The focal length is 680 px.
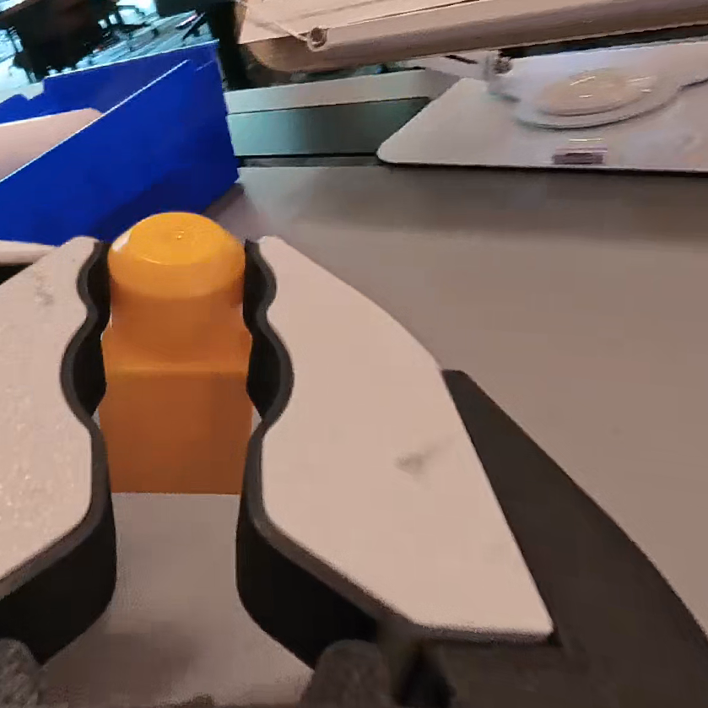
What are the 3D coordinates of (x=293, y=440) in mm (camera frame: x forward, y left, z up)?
(85, 8, -10)

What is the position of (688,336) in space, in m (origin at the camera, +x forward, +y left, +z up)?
(0.287, -0.113, 0.010)

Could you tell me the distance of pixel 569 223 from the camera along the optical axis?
363 millimetres

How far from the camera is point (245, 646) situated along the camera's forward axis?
215 millimetres

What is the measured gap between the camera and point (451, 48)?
35.3 cm

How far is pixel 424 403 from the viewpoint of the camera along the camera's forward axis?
94 mm

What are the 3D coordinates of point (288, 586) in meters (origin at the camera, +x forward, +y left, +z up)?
(0.075, 0.008, -0.024)

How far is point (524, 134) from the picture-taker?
44.3cm

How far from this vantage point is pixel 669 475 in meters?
0.241

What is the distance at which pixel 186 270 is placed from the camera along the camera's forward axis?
118 mm

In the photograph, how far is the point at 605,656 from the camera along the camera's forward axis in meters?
0.072

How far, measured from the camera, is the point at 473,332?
31.1 cm
